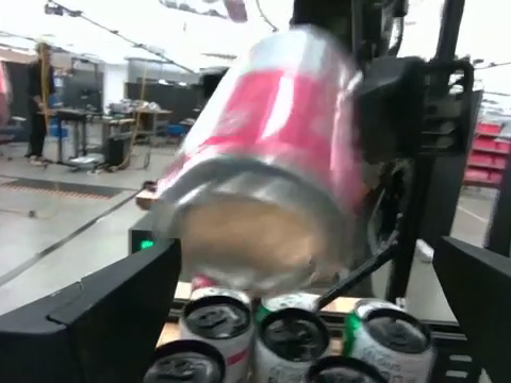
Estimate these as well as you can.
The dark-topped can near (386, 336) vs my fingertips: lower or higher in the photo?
lower
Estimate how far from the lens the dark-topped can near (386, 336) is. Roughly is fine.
approximately 255 mm
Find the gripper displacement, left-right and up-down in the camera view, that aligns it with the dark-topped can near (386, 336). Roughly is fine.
70 mm right / 131 mm down
